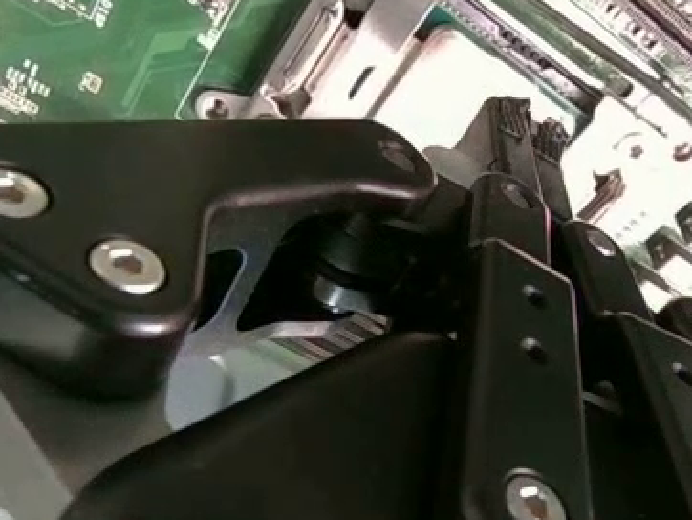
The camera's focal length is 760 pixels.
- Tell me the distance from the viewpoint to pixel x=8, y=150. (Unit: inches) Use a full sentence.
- In this image, the depth of pixel x=8, y=150 is roughly 3.4 inches.
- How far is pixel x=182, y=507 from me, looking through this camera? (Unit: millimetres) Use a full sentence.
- Pixel x=182, y=507 appears at a camera distance of 64 millimetres.
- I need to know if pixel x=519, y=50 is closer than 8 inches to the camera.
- yes
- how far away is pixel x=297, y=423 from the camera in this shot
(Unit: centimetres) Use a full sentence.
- The estimated depth of pixel x=297, y=423 from the camera is 7.6 centimetres.
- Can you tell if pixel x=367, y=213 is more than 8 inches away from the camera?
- no
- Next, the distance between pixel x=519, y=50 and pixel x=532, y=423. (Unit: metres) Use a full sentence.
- The distance from pixel x=519, y=50 to pixel x=532, y=423 is 0.105 metres.
